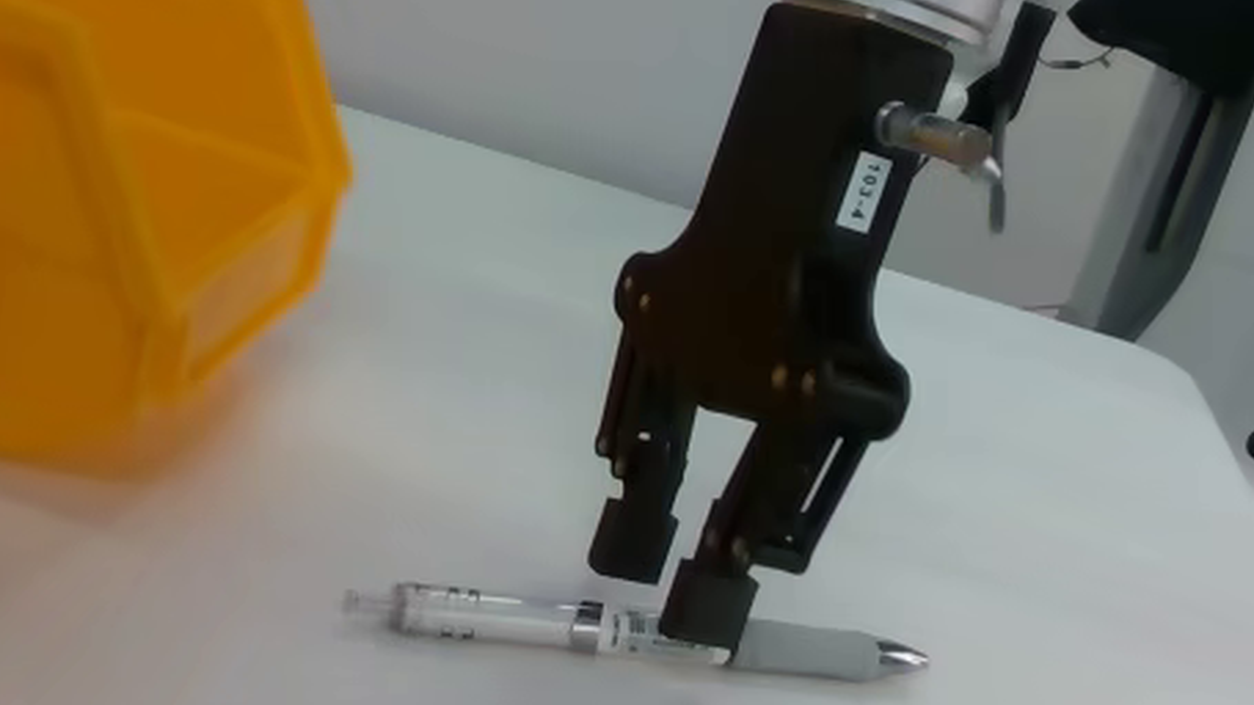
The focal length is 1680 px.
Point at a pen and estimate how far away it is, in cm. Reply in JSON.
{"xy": [643, 629], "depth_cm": 41.0}
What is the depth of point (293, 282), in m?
0.49
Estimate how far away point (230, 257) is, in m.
0.43
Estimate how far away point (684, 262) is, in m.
0.37
